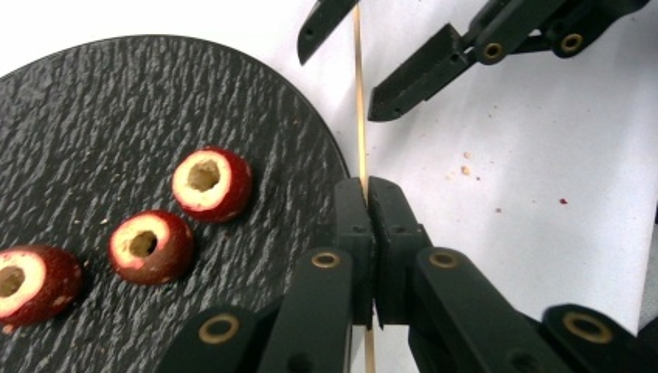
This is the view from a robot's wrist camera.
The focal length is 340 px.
Question: Is the breadth of the fruit at (211,182) smaller than 2 in? Write 1 for yes and 0 for no.
Answer: 1

Question: How far from the camera would you say the round black slate plate is? Answer in a sentence.
Answer: Looking through the camera, the round black slate plate is about 6.4 in away.

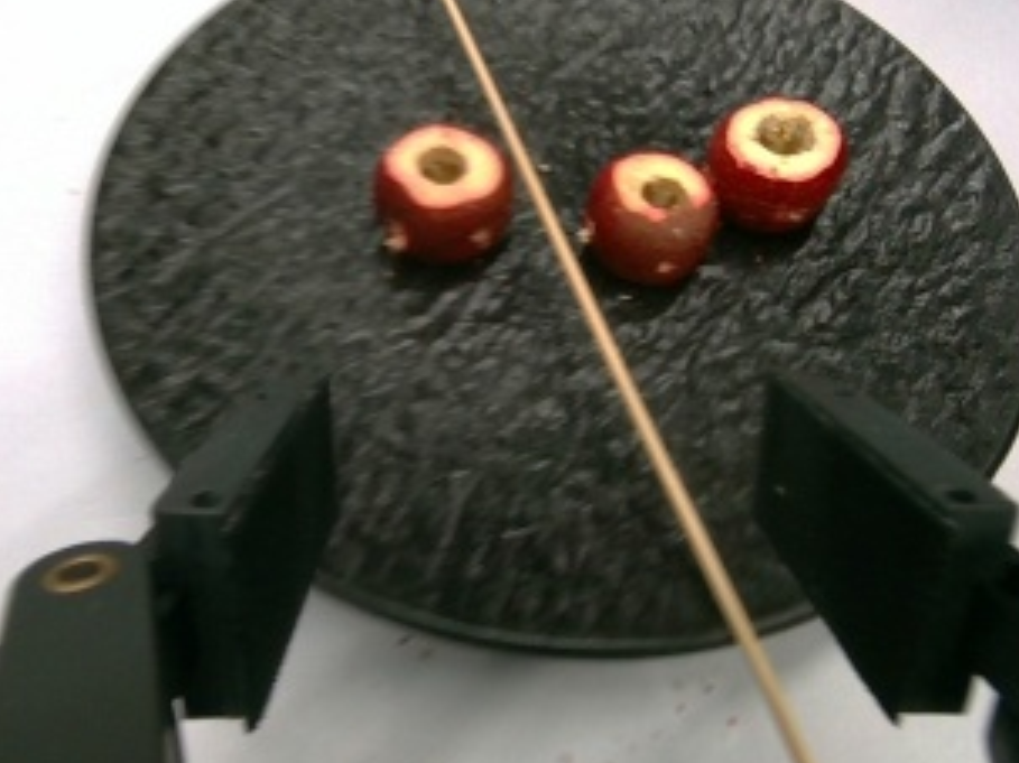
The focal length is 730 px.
Question: How far from the camera would you say the round black slate plate is? Answer in a sentence.
Answer: Looking through the camera, the round black slate plate is about 5.1 in away.

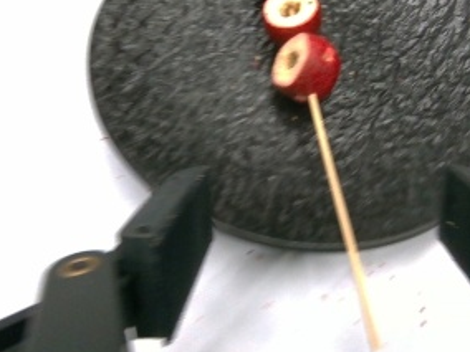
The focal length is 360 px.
Question: How far from the camera would you say the thin wooden skewer is? Answer in a sentence.
Answer: Looking through the camera, the thin wooden skewer is about 6.4 in away.

